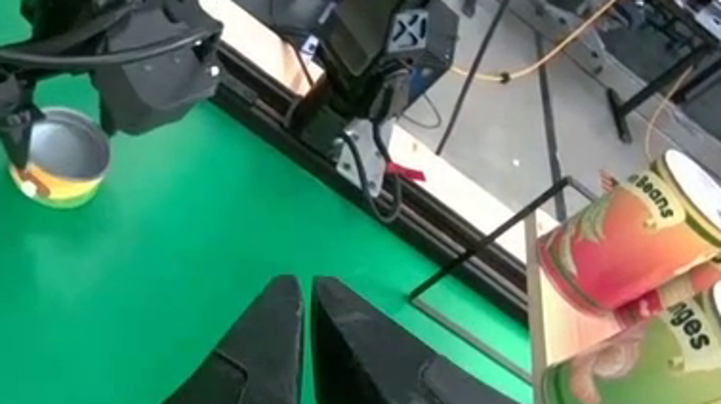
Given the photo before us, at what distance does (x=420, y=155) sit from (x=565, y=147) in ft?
9.799

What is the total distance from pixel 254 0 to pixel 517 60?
202.8cm

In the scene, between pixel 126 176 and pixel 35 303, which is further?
pixel 126 176

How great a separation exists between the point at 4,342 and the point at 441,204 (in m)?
0.458

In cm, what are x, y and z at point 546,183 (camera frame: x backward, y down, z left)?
(-310.5, -8.5, -85.7)

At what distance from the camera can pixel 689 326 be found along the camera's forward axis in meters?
0.306

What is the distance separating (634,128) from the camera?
4.440 metres

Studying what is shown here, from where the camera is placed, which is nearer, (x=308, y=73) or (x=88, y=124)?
(x=88, y=124)

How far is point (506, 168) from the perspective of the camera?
295.2 centimetres

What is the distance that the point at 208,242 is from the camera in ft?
1.527

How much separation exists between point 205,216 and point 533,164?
2.844 m

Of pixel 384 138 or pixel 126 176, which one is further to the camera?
pixel 384 138

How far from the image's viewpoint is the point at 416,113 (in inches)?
109.58

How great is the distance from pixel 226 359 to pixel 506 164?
2990 mm

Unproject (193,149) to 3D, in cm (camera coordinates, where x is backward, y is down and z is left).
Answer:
(-51.7, -4.5, 14.3)

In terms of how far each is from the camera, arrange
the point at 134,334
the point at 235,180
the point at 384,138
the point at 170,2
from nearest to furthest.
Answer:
1. the point at 170,2
2. the point at 134,334
3. the point at 235,180
4. the point at 384,138

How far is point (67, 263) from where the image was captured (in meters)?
0.378

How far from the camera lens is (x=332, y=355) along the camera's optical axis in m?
0.086

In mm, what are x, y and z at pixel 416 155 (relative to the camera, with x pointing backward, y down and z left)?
(-738, -54, -61)

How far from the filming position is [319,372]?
0.094 meters

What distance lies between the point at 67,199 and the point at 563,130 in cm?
357.7

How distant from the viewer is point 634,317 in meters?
0.454

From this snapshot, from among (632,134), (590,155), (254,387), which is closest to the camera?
(254,387)
